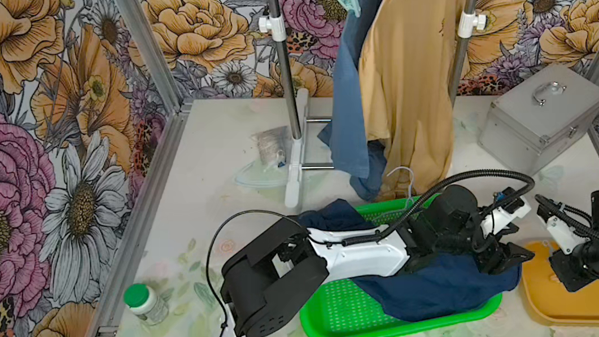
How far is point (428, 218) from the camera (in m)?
0.681
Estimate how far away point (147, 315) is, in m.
0.804
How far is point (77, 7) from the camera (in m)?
0.856
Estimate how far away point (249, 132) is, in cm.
116.5
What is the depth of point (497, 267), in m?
0.727
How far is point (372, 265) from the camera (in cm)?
59.1
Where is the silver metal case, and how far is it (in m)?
(528, 127), 0.971 m
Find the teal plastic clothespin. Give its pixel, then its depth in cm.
(350, 3), 63.2 cm
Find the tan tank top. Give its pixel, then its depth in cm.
(413, 27), 69.6 cm
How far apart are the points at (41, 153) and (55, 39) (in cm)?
21.1
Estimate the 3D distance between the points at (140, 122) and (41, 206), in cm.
37.4
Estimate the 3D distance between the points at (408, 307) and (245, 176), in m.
0.510
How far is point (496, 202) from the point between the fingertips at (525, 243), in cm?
15.0
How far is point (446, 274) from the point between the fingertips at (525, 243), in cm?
15.5
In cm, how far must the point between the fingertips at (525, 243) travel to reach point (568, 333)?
21.9
